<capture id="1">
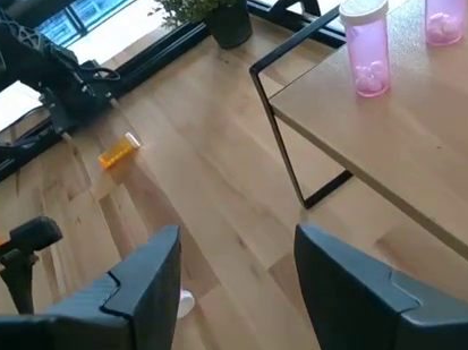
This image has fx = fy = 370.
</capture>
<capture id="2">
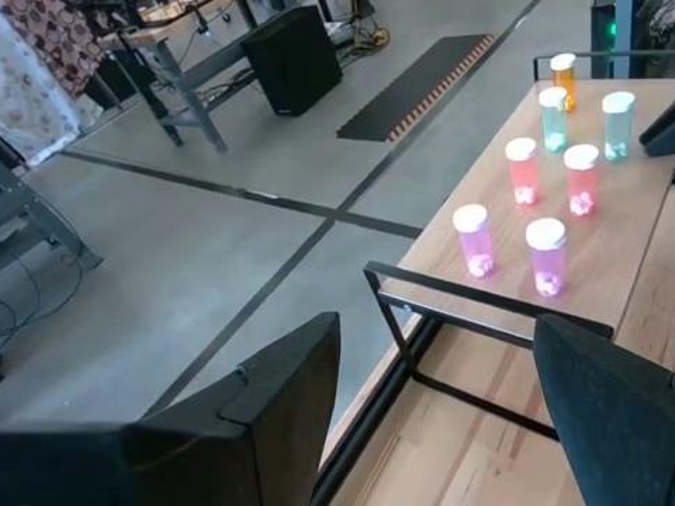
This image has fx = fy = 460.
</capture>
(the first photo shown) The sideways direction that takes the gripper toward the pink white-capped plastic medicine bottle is right.
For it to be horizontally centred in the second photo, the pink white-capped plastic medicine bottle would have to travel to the left.
